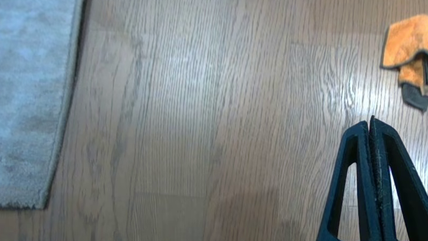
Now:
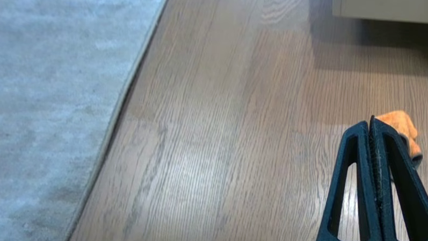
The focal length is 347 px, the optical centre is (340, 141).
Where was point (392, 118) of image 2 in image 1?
[414, 26]
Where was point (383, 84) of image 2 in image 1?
out of view
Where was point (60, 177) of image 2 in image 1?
[28, 103]
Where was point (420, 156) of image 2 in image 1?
out of view
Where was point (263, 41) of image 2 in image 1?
out of view
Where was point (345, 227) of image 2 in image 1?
hidden
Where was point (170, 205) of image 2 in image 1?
[157, 134]
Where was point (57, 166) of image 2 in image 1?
[21, 90]
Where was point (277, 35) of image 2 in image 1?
out of view
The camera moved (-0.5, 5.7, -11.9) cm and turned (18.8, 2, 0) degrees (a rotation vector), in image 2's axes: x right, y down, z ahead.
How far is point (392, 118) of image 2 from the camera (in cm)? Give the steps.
In image 1: (414, 26)
Lens distortion: small
With the camera's turn undone = (414, 26) rotated by (-18.8, -2, 0) degrees = (398, 144)
Shift in y = 144 − 118 = 26 px
Pixels from centre = 144 − 141 = 3 px
Depth = (focal length × move down − pixels from centre × move ahead) ÷ shift = (347 × 5.7 − 3 × (-11.9)) ÷ 26 = (1977.9 − (-35.7)) ÷ 26 = 2013.6 ÷ 26 = 77.4 cm
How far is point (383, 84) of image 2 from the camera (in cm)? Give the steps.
In image 1: out of view, so can't triangulate
Depth by eye ≈ 87.1 cm
